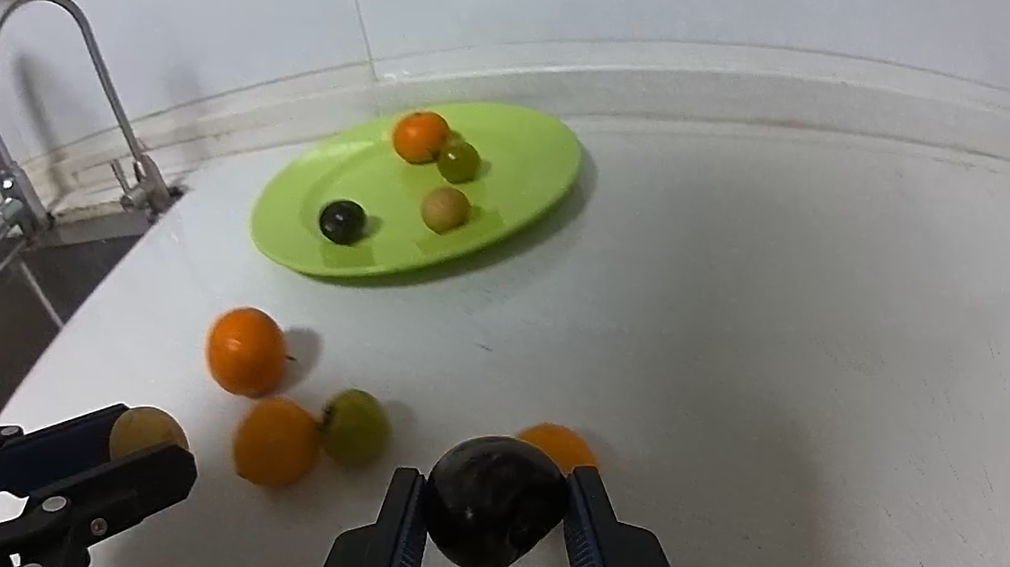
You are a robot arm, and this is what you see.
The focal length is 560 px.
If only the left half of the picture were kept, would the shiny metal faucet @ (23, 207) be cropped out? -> No.
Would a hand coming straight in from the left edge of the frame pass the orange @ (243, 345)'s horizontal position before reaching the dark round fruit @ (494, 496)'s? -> Yes.
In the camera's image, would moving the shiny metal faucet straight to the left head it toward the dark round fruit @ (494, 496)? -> No.
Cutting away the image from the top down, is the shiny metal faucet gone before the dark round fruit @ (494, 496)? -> Yes.
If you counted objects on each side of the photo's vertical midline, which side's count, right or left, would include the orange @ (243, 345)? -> Left.
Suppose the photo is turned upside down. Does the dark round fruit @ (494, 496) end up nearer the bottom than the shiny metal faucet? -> No.
